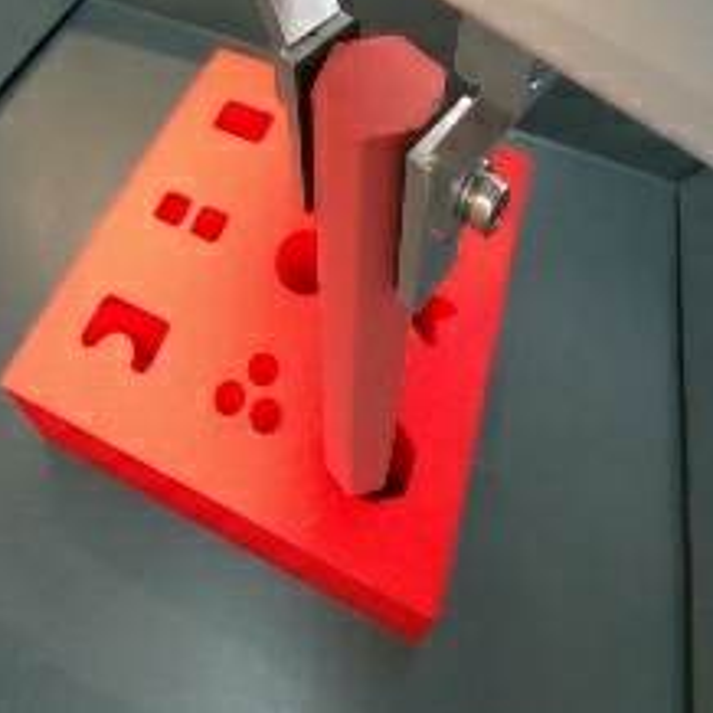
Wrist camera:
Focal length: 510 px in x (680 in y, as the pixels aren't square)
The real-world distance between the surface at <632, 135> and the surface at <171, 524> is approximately 0.38 m.
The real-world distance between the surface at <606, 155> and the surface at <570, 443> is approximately 0.19 m.
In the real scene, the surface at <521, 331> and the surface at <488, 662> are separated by 0.15 m, point to point.
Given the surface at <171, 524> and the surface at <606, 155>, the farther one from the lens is the surface at <606, 155>.
